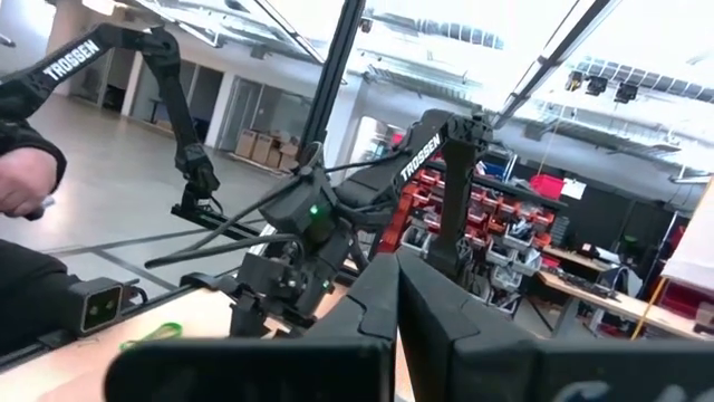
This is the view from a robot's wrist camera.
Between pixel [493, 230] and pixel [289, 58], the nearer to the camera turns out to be pixel [493, 230].
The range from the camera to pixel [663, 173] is 386 cm.
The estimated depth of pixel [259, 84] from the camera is 456 cm.
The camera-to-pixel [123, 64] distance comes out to 460 cm.
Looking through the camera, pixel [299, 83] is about 450 cm away.
